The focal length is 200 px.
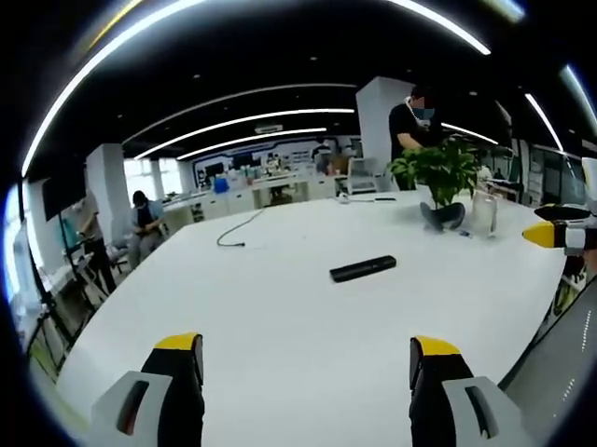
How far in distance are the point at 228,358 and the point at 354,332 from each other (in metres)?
0.19

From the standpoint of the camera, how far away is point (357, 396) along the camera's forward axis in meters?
0.17

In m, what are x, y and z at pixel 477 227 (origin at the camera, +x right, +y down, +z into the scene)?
(0.556, -0.046, 0.477)

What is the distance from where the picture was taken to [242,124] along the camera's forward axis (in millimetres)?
4604

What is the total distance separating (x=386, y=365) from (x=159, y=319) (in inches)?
16.89

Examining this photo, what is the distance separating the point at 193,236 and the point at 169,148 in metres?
5.49

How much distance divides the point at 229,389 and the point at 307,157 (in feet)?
17.97

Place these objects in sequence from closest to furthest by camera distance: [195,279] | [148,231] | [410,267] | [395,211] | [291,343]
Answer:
[291,343], [410,267], [195,279], [395,211], [148,231]

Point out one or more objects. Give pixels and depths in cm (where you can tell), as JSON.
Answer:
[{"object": "dark cable", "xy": [223, 238]}, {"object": "potted green plant", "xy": [440, 177], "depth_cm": 54.8}, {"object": "white table", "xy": [280, 307], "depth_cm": 33.8}, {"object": "person", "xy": [410, 126]}, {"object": "black remote control", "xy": [363, 268], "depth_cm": 39.9}, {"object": "clear container", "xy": [483, 212]}]

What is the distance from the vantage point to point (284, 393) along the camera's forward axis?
18.2 centimetres

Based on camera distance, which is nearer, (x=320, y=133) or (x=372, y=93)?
(x=372, y=93)

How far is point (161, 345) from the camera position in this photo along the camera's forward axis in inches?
2.81

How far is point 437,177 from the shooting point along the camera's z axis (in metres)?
0.56

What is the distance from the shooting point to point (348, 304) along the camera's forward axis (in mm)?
323

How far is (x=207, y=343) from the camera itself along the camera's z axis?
0.26 metres

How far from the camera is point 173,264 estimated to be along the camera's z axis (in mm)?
560

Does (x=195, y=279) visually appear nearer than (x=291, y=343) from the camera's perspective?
No

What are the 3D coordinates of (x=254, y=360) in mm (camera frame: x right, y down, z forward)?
(-76, 166, 231)
